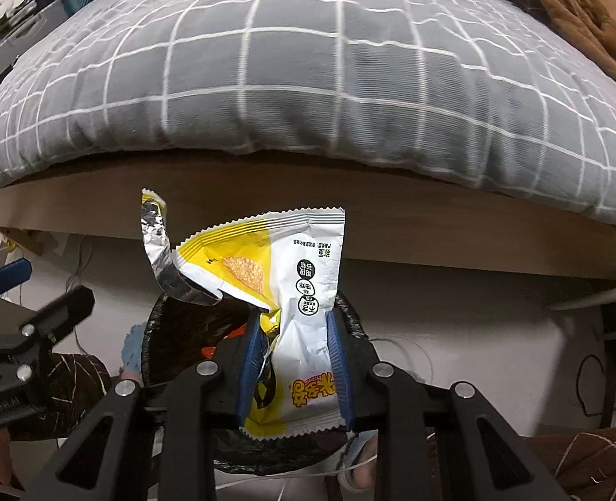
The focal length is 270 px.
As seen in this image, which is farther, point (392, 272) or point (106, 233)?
point (392, 272)

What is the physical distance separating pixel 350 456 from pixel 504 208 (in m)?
0.491

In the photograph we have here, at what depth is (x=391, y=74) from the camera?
0.356ft

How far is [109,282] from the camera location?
566mm

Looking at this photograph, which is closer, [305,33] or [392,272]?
[305,33]

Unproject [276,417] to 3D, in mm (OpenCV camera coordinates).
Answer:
(-12, 64, 90)

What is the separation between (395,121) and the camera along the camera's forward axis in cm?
12.2

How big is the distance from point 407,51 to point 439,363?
564 millimetres

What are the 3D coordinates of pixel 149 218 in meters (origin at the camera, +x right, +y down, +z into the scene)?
(-0.067, -0.014, 0.101)

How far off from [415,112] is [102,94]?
7.09 inches

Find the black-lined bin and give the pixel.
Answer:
(349, 312)

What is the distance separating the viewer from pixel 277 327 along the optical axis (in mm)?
107

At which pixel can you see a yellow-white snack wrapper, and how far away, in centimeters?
(291, 290), 11.6 centimeters

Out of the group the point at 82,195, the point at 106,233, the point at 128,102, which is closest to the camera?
the point at 128,102

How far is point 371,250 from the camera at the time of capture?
30.0 centimetres

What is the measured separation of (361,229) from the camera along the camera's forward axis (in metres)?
0.257

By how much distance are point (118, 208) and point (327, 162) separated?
241 mm

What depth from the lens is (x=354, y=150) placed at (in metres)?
0.142

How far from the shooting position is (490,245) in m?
0.253
